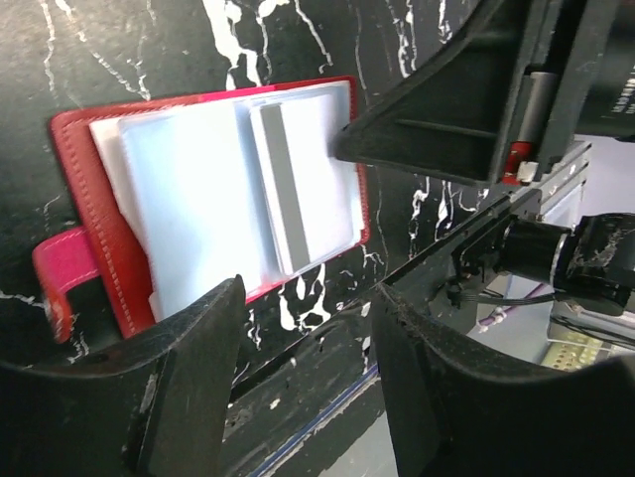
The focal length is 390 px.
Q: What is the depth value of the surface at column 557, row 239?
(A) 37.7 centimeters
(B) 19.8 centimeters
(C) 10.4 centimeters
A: A
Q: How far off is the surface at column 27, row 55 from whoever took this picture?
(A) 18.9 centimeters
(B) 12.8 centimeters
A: B
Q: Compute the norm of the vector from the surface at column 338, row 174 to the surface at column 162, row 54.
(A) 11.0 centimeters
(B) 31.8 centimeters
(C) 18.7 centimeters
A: A
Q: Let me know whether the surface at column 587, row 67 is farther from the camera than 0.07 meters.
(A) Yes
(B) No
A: A
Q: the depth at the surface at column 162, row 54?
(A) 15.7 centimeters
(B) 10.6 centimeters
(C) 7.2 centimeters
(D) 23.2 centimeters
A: A
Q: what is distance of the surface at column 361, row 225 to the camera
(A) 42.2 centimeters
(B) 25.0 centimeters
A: B
